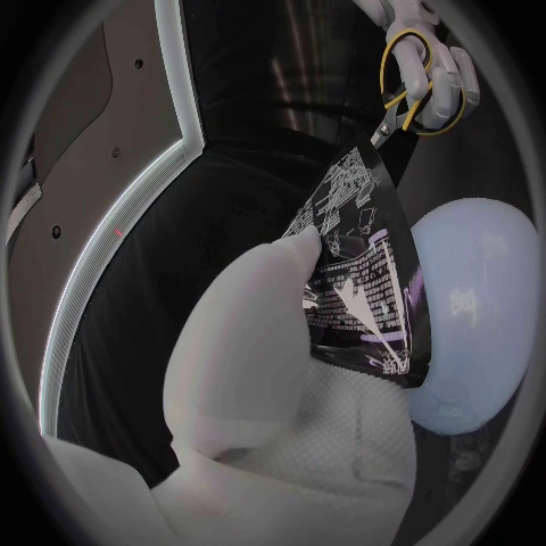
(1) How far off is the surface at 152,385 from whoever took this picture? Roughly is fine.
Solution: 52 cm
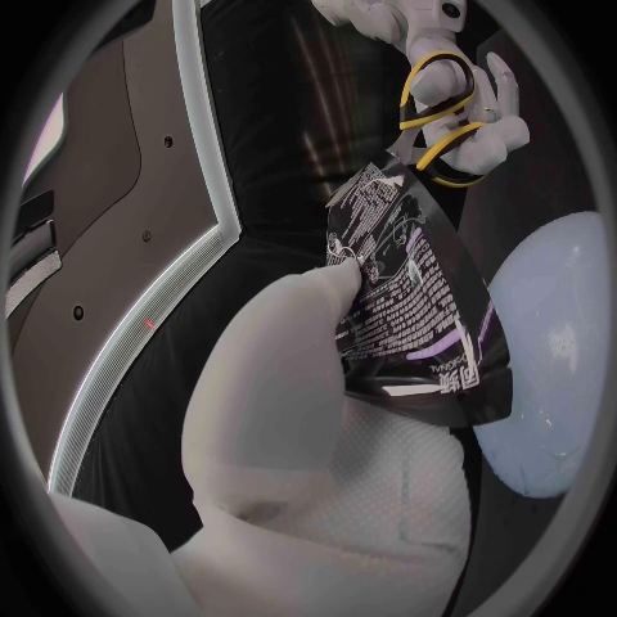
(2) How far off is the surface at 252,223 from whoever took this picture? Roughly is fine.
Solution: 148 cm
